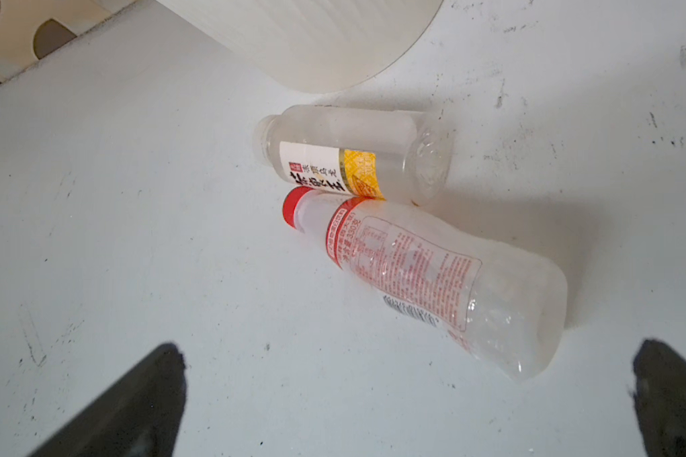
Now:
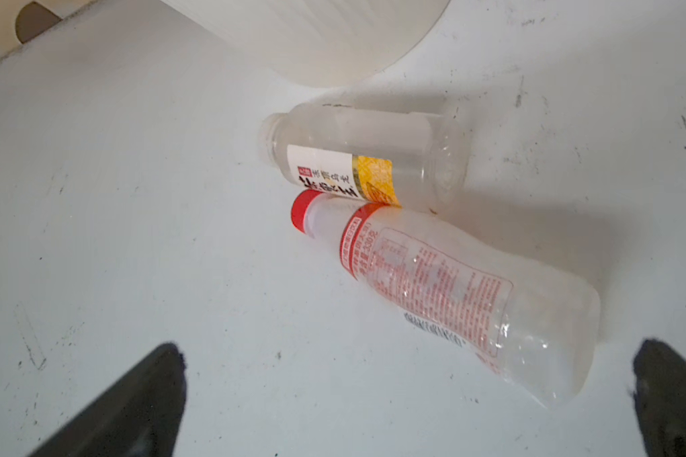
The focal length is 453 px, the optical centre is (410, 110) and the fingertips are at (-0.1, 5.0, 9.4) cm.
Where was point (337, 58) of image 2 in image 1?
[330, 63]
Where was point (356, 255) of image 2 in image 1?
[340, 243]
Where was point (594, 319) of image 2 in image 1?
[559, 297]
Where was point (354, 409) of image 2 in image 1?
[337, 397]
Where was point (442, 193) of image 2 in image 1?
[424, 187]
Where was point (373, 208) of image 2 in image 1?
[359, 200]
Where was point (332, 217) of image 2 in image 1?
[320, 210]
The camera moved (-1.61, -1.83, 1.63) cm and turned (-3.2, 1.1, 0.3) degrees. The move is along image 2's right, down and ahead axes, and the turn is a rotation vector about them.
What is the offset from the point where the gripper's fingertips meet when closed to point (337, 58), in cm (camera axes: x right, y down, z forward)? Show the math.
Match in image 1: (330, 63)
Lens distortion: small
Corrected for the turn = (330, 63) rotated by (3.2, -1.1, -0.3) degrees = (320, 37)
Parallax in y = 37 - 58 = -21 px
Pixels from centre = 37 - 110 = -73 px
Depth = (focal length × move down - pixels from centre × move ahead) / parallax = (453 × (-1.83) - (-73) × 1.63) / (-21) = (-828.99 - (-118.99)) / (-21) = -710 / (-21) = 33.8 cm
Right of the camera ≈ -5.4 cm
Down from the camera ≈ -3.6 cm
From the fingertips = (right, down, depth) - fingertips = (-5.4, -3.6, 33.8) - (-0.1, 5.0, 9.4) = (-5.3, -8.6, 24.4) cm
Would closing now pinch that exact spot? no
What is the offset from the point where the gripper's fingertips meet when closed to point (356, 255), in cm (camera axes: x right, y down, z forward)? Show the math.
Match in image 1: (340, 243)
Lens distortion: small
Corrected for the turn = (340, 243) rotated by (3.2, -1.1, -0.3) degrees = (333, 217)
Parallax in y = 217 - 255 = -38 px
Pixels from centre = 217 - 110 = 107 px
Depth = (focal length × move down - pixels from centre × move ahead) / parallax = (453 × (-1.83) - 107 × 1.63) / (-38) = (-828.99 - 174.41) / (-38) = -1003.4 / (-38) = 26.4 cm
Right of the camera ≈ -3.1 cm
Down from the camera ≈ 7.9 cm
From the fingertips = (right, down, depth) - fingertips = (-3.1, 7.9, 26.4) - (-0.1, 5.0, 9.4) = (-3.0, 2.9, 17.0) cm
Would closing now pinch that exact spot? no
